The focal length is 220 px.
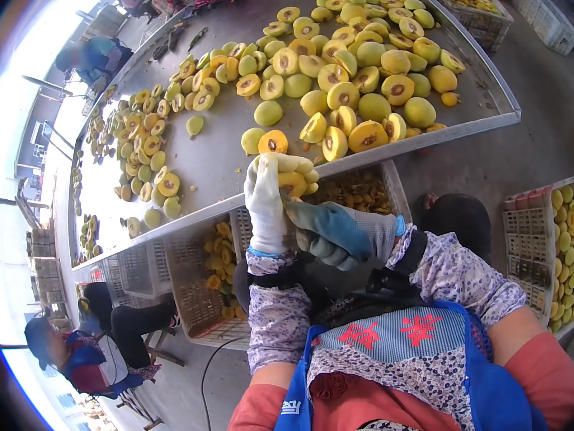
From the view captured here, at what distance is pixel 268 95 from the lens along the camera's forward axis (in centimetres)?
41.1

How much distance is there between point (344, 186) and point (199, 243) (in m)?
0.578

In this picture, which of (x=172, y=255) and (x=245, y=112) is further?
(x=172, y=255)

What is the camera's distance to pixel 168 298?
99.0 centimetres

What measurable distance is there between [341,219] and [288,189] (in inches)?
3.50

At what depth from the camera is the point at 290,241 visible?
32.8cm

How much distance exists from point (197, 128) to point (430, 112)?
1.708 feet

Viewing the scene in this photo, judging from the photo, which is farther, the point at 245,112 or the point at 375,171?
the point at 375,171

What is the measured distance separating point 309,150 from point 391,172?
20.3 centimetres

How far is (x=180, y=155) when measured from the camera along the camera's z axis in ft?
1.735

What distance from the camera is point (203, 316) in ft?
2.568

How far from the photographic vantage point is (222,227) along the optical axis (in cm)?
81.9

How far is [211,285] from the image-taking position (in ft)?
2.750

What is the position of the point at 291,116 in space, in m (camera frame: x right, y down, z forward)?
(0.007, -0.199, 0.415)

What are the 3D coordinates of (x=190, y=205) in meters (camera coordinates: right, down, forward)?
(-0.236, -0.023, 0.501)

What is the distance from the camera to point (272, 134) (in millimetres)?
393

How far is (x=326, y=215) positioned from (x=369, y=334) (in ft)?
0.534

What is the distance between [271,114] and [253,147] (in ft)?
0.253

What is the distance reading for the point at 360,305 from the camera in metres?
0.345

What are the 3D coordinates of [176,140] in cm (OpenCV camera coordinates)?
(-31.6, -20.5, 54.3)
